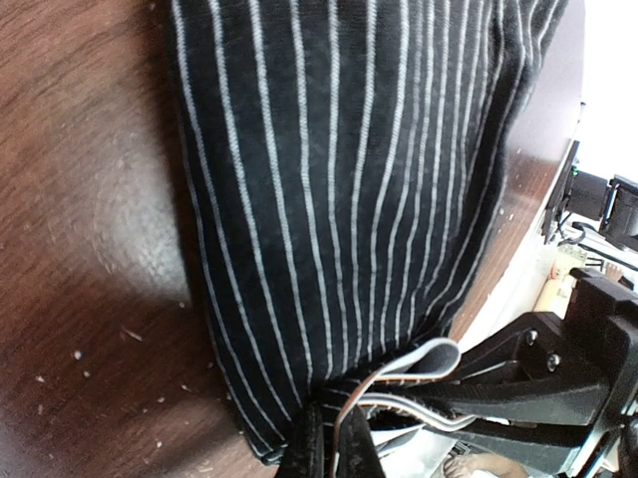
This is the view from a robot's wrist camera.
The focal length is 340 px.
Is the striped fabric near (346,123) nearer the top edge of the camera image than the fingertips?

yes

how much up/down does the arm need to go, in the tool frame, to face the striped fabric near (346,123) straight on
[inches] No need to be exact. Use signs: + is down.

-3

